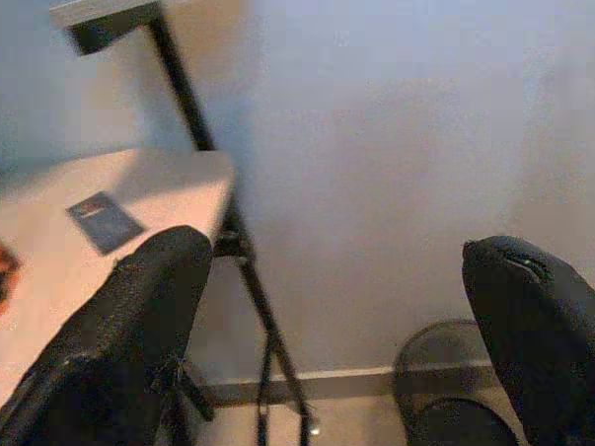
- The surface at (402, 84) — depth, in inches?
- 19.0 in.
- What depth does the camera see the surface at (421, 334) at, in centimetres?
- 76.6 cm.
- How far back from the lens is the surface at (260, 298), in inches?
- 25.0 in.
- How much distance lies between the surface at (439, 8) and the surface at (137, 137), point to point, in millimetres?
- 395 mm.
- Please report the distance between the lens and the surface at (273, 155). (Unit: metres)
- 0.550 m.
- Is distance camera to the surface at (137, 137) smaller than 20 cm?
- Nope.
